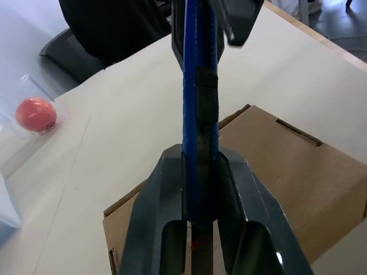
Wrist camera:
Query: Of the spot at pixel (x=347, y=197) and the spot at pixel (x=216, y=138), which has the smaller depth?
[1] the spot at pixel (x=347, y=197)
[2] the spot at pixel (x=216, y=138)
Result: 2
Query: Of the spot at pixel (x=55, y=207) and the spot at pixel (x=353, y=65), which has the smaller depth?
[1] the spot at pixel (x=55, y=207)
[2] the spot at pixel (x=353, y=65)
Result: 2
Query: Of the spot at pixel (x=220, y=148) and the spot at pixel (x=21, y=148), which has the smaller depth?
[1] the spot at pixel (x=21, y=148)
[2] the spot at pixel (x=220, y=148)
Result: 2
